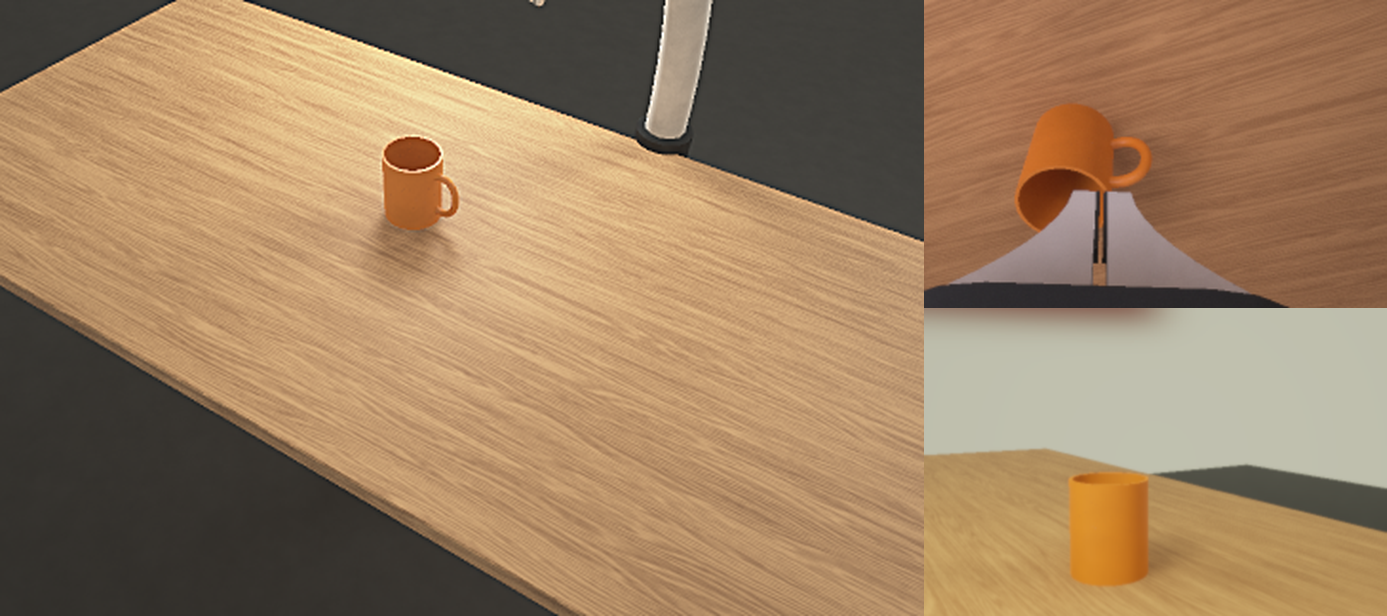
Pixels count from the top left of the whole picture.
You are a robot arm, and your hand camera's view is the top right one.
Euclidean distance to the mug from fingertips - 23.5cm
